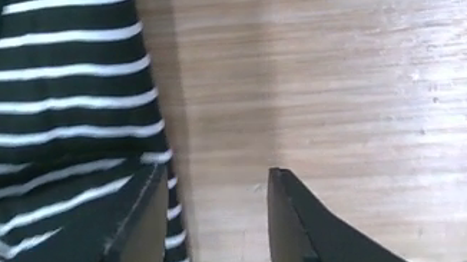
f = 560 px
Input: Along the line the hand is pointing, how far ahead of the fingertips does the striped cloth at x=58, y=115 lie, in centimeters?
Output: approximately 2.1 cm
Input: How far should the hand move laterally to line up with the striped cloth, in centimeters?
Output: left by 4.5 cm
